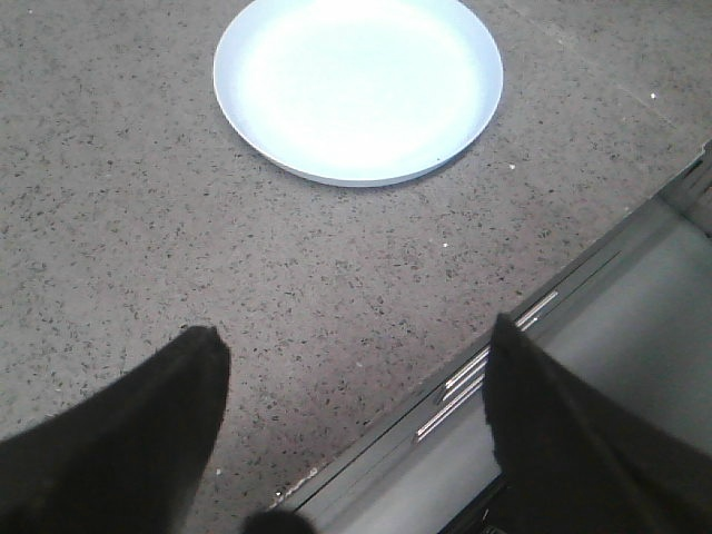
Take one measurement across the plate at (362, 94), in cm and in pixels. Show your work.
Actual size ≈ 17.7 cm
Edge pixels: (216, 93), (500, 93)
Apparent size = 500 - 216 = 284 px
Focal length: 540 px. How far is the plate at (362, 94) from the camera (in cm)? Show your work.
Distance = focal length · actual size / apparent size = 540 · 17.7 / 284 = 33.7 cm
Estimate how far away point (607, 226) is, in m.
0.319
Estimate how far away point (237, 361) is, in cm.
27.5
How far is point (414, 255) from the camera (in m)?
0.306
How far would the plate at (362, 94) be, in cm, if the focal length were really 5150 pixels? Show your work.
Distance = focal length · actual size / apparent size = 5150 · 17.7 / 284 = 321.0 cm
